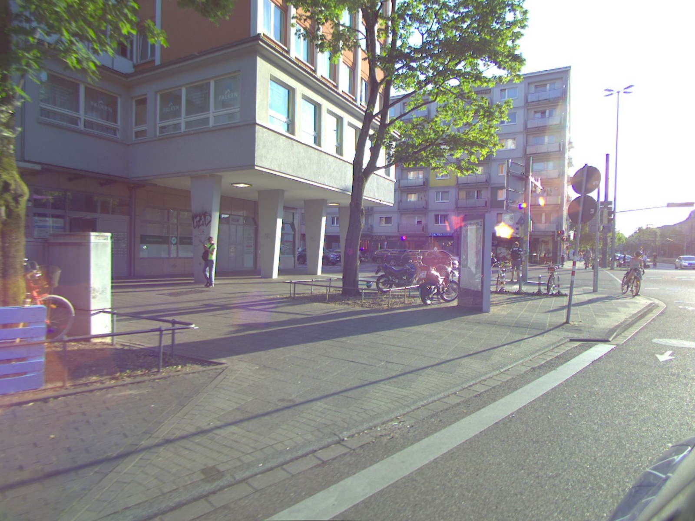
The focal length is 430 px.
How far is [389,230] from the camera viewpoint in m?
57.9

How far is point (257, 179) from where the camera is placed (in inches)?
674

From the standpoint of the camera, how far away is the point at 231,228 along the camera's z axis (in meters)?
23.1

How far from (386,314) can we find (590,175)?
16.5ft

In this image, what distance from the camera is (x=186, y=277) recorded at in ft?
56.9

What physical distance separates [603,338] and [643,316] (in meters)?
3.41

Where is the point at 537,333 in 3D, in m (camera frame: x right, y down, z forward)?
(3.39, 1.26, 8.06)

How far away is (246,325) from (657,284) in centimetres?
2004

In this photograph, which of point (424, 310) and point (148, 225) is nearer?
point (424, 310)

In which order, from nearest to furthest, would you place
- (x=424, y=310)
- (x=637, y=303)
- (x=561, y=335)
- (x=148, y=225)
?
(x=561, y=335) < (x=424, y=310) < (x=637, y=303) < (x=148, y=225)

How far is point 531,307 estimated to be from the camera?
1116cm

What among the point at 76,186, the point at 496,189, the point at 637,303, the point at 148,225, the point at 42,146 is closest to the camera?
the point at 637,303

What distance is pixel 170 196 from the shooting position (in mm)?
19451

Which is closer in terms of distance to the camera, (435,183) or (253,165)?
(253,165)

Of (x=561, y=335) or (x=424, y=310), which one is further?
(x=424, y=310)

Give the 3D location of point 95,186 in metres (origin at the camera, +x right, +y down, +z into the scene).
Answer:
(-9.98, -2.80, 16.34)

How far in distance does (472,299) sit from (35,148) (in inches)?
594

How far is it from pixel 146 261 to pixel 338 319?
13.1m

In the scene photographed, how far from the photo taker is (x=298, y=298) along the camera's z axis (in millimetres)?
11840

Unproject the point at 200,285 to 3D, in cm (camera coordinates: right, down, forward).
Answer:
(-508, 84, 1456)

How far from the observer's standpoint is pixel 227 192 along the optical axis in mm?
21536

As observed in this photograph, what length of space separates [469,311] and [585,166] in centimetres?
380

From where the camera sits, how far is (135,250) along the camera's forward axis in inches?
702
